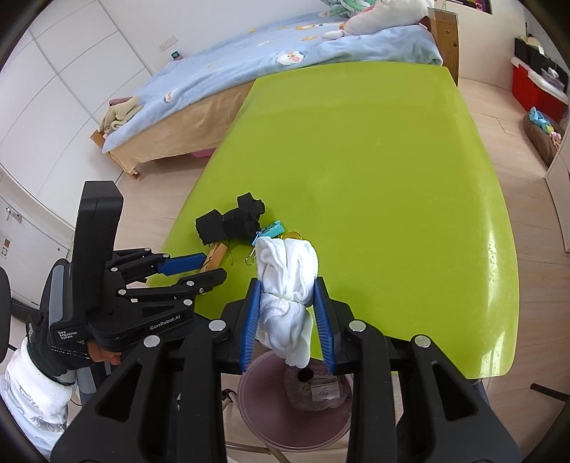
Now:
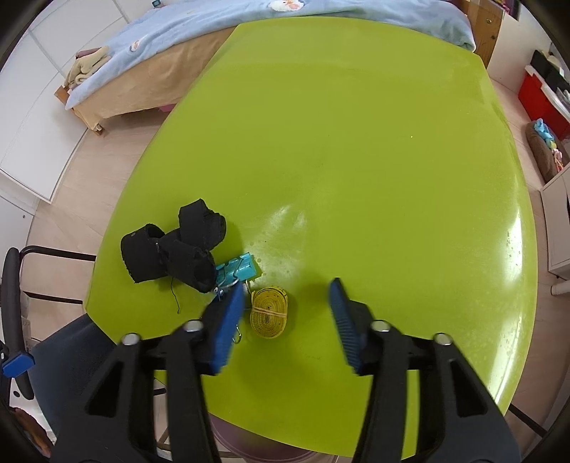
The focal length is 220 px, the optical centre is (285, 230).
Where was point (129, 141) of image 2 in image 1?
[166, 185]
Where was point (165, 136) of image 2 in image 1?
[216, 166]
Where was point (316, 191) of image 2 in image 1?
[317, 185]
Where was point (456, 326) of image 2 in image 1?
[424, 253]
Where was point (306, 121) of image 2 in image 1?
[309, 148]
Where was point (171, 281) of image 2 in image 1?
[228, 245]
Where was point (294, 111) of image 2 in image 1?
[302, 142]
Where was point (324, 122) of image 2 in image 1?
[321, 146]
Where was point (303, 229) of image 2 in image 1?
[311, 206]
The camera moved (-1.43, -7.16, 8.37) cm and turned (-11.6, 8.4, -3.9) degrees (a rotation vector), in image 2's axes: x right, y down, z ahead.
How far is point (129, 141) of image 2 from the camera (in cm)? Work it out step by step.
In image 1: (166, 185)
Lens distortion: too large to triangulate
Depth ≈ 86.8 cm
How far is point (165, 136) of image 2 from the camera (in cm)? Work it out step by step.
In image 1: (216, 166)
Lens distortion: too large to triangulate
Depth ≈ 20.1 cm
